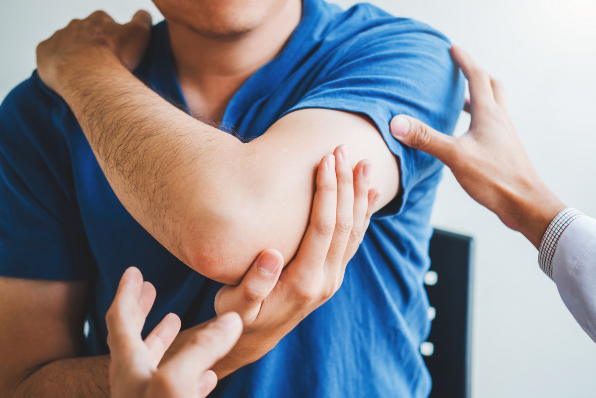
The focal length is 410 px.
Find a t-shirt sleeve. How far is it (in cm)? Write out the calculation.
Pixel: (394, 89)
Opposite edges: (361, 30), (438, 171)
Size in pixels = √((438 − 361)² + (171 − 30)²) = 161 px
Real size ≈ 15.3 cm
Distance = focal length × real size ÷ size in pixels = 410 × 15.3 ÷ 161 = 39.0 cm
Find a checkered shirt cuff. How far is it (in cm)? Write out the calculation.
Pixel: (555, 238)
Opposite edges: (540, 268), (569, 207)
Size in pixels = √((569 − 540)² + (268 − 207)²) = 68 px
Real size ≈ 6.9 cm
Distance = focal length × real size ÷ size in pixels = 410 × 6.9 ÷ 68 = 41.6 cm
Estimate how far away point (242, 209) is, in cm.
28.4
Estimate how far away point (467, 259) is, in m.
0.57
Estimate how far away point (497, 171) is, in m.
0.41
